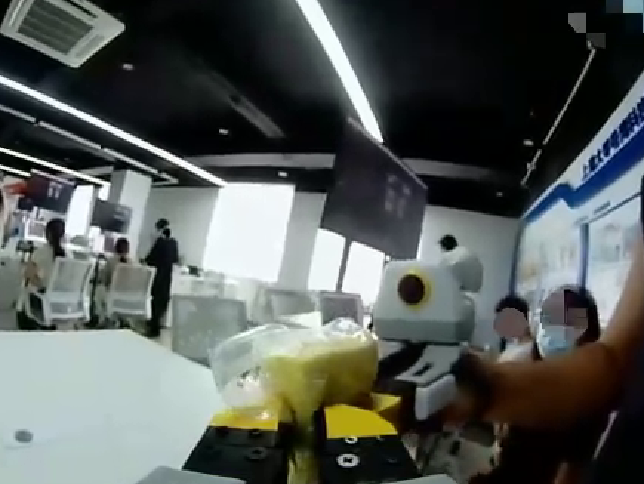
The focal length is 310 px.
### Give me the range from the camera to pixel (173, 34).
About 182cm.

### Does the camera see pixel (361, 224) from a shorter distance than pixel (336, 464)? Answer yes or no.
No.

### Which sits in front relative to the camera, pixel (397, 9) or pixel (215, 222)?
Pixel (397, 9).

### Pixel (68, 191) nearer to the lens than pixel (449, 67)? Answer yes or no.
No.

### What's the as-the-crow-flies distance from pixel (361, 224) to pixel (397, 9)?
About 151cm.

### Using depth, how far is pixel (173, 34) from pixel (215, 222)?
About 343cm.

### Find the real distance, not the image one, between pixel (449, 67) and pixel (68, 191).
About 348cm.

